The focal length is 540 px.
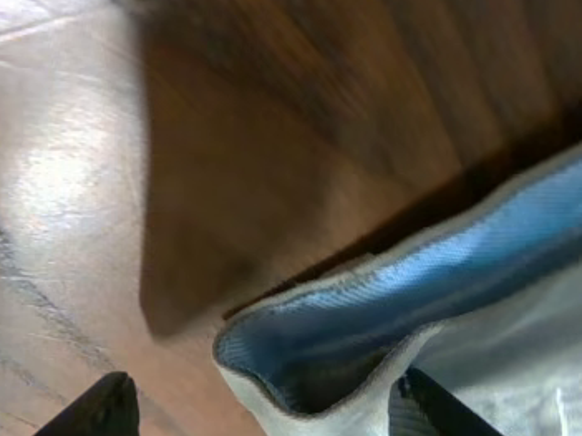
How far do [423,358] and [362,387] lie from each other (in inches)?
0.53

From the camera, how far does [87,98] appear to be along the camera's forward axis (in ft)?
0.23

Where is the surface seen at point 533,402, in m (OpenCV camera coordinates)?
(0.050, 0.038, 0.114)

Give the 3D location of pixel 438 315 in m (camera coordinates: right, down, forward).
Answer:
(0.027, 0.018, 0.099)

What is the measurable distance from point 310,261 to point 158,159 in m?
0.03

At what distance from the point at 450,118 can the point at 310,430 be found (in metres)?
0.07

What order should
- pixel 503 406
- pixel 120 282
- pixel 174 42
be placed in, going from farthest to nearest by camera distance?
pixel 503 406
pixel 120 282
pixel 174 42

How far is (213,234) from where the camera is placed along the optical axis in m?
0.09

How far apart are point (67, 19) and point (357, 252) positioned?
0.06 m

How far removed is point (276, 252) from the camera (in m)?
0.09

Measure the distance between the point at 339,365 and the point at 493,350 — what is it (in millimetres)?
29

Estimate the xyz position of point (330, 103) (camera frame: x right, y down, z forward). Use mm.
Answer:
(5, -16, 75)

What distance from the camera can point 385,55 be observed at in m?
0.07

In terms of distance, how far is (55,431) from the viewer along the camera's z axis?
0.07m

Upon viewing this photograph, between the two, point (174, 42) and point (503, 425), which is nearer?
point (174, 42)

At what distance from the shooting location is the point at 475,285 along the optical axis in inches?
3.72

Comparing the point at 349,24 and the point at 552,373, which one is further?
the point at 552,373

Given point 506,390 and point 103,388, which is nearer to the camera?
point 103,388

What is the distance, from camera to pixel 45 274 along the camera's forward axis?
0.297 feet

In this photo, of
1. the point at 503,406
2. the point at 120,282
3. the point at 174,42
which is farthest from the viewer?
the point at 503,406

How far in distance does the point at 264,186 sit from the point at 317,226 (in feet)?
0.04

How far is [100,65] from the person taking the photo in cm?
6.9

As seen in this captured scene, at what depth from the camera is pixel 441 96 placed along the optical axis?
7.5 cm
